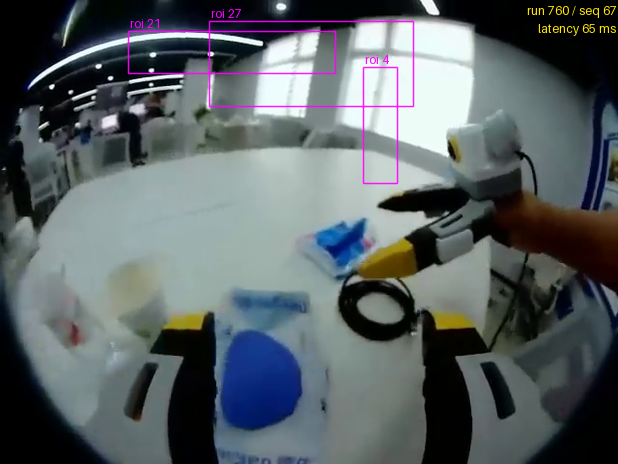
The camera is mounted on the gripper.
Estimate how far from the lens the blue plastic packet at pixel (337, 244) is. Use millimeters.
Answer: About 340 mm
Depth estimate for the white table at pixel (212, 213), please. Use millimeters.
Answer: About 407 mm
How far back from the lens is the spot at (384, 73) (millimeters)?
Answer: About 1914 mm
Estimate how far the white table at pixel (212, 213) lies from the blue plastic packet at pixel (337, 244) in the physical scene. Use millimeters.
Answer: About 276 mm
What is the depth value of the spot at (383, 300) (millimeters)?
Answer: About 274 mm
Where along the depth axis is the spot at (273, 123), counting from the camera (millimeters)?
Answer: About 2132 mm
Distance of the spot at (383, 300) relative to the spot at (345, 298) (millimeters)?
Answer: About 62 mm
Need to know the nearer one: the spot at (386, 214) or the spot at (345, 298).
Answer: The spot at (345, 298)
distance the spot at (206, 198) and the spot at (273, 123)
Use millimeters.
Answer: About 2035 mm
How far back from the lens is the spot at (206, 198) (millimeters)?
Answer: About 461 mm
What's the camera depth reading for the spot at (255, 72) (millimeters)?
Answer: About 3454 mm
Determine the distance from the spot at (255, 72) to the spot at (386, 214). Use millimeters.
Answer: About 4731 mm
